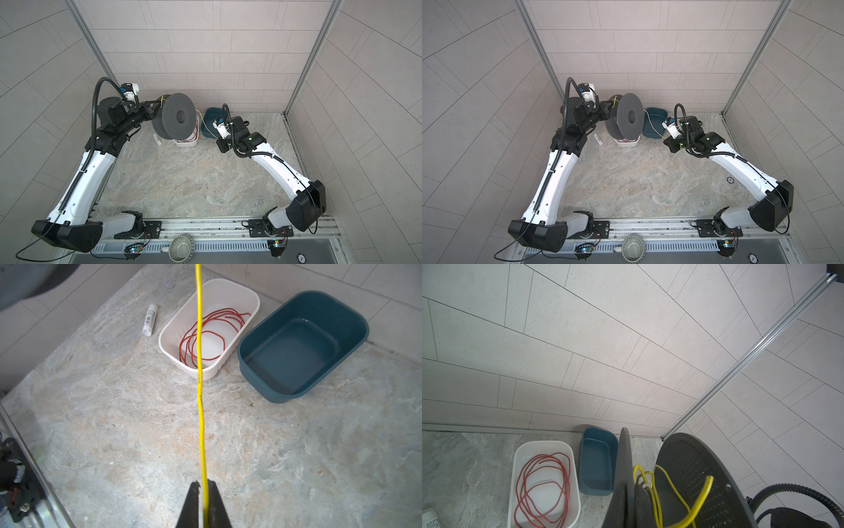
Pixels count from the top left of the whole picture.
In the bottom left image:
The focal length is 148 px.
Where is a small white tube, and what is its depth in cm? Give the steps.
Pixel: (150, 319)
Endpoints: (145, 335), (153, 304)
Size in the image = sqrt((153 - 145)^2 + (335 - 304)^2) = 32 px
Physical size ≈ 9.6 cm
Depth = focal length * physical size / size in the image = 148 * 9.6 / 32 = 44.4 cm
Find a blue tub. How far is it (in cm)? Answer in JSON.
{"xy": [363, 329], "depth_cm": 29.3}
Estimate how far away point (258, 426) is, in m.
0.324
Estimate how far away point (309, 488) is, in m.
0.279
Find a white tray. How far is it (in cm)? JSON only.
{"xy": [250, 293], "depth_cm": 35.8}
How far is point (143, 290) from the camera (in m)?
0.508
